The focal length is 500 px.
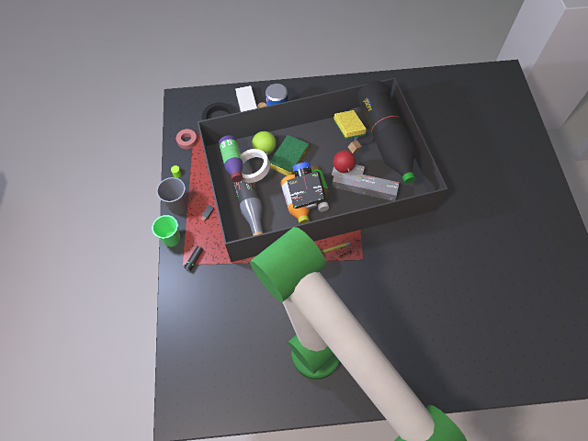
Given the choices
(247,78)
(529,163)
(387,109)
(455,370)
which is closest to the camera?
(455,370)

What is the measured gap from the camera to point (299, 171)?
1.342 meters

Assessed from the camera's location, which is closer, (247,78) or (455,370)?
(455,370)

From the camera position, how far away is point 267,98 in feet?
4.829

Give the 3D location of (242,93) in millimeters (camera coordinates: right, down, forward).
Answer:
(-165, -404, 1581)

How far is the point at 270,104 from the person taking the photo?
1484 millimetres

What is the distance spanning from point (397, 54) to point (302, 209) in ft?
5.322

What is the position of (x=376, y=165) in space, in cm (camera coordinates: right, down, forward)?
(24.6, -16.3, 148.7)

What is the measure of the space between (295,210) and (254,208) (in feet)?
0.365

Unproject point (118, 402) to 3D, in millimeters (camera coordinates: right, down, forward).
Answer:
(-658, 686, 1871)

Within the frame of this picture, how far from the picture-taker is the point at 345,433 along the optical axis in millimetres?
1811

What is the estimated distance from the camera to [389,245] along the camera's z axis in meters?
1.375

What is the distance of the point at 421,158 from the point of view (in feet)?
4.691

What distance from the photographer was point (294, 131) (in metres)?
1.549

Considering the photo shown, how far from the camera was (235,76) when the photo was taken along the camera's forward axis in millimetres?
2590

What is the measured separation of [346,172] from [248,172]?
28.0 cm

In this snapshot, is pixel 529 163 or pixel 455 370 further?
pixel 529 163

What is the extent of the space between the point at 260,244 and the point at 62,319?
1.161 meters

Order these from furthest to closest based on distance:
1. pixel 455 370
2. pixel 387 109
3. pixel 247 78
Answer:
1. pixel 247 78
2. pixel 387 109
3. pixel 455 370

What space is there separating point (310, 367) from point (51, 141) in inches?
76.40

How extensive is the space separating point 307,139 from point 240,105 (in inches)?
9.36

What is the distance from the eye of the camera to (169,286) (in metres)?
1.332

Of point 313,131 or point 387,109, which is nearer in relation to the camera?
point 387,109
